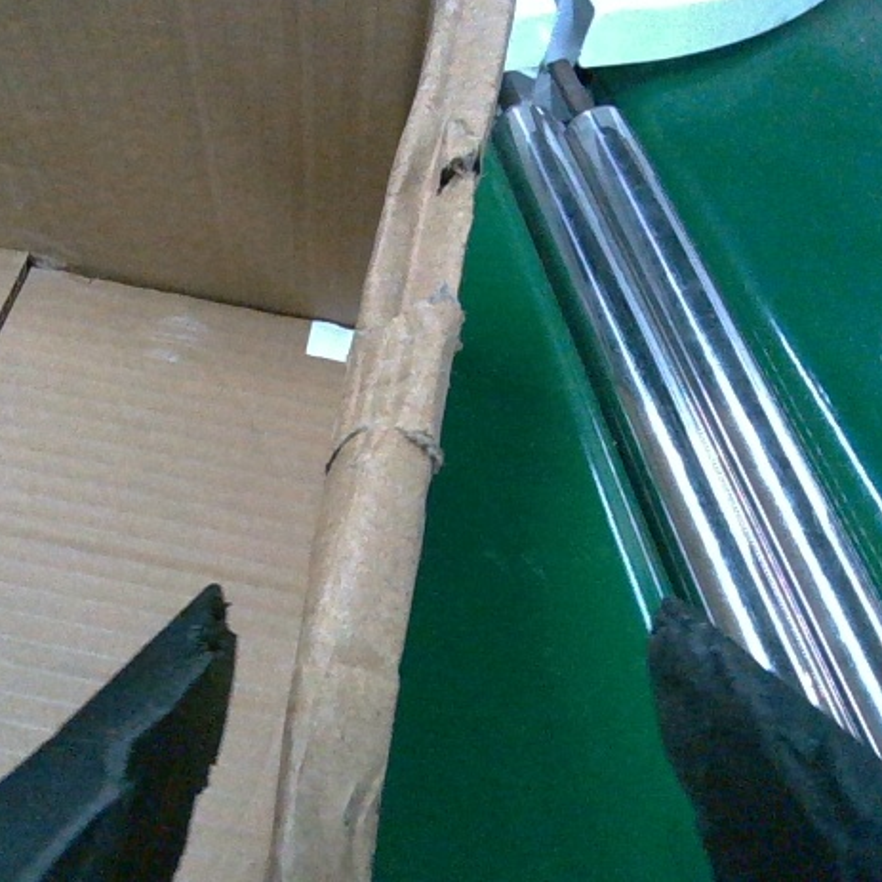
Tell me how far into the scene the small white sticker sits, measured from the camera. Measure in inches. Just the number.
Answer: 12.0
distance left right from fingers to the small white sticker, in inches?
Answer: left by 1.1
